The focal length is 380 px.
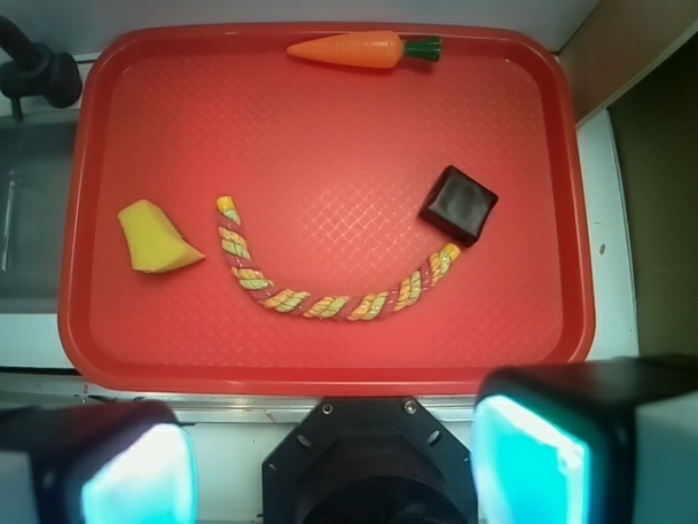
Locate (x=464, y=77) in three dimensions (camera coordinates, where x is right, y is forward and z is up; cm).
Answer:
(9.8, 32.0, 15.7)

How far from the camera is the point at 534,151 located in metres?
0.314

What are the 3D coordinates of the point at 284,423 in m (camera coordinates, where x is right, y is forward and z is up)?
(-0.048, 0.277, -0.121)

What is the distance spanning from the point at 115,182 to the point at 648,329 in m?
0.451

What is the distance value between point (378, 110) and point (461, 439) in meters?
0.267

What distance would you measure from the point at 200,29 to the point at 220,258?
0.195 meters

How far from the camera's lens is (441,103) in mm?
316

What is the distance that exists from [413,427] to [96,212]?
0.295 m

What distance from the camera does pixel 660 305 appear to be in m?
0.286

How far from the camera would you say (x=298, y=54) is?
1.023 ft

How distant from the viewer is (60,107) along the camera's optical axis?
30.6 cm

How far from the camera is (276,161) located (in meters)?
0.303

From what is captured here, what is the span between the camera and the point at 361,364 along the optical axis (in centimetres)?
28.5

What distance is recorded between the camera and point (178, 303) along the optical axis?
0.937ft

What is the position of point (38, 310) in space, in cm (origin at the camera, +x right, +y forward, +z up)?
(-25.4, 28.4, -3.9)

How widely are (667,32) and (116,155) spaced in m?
0.413

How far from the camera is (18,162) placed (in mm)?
300

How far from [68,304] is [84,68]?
212 millimetres
